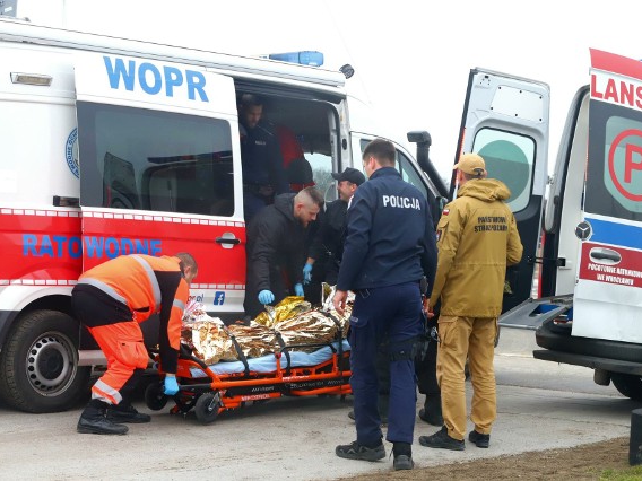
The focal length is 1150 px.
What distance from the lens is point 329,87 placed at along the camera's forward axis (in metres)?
9.87

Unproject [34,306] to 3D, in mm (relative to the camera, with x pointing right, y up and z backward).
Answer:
(-2015, -465, -8096)

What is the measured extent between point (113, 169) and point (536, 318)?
3429 mm

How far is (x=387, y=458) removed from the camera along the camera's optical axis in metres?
6.84

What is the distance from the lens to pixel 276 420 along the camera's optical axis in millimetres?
8141

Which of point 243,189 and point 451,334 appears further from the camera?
point 243,189

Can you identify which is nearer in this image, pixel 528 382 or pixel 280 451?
pixel 280 451

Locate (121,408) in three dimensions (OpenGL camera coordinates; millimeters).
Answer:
(-1356, -1141, -7822)

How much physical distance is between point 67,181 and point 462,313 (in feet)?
9.85

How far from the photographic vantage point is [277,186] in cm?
1032

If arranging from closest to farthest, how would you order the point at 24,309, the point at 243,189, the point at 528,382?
the point at 24,309 < the point at 243,189 < the point at 528,382

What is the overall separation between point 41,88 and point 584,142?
4462mm

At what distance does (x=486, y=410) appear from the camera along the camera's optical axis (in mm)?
7292

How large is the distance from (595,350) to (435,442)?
6.03ft

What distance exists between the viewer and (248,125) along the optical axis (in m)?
10.2

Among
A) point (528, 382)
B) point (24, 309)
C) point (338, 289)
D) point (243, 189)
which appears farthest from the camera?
point (528, 382)

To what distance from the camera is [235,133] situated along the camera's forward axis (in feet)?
30.0

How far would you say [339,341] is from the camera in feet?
28.0

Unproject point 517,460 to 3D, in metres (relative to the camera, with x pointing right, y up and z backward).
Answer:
(1.16, -1.30, -6.80)

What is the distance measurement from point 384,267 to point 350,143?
346 cm

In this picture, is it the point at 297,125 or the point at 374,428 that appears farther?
the point at 297,125

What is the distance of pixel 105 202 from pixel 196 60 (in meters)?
1.51

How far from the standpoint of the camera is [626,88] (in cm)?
840
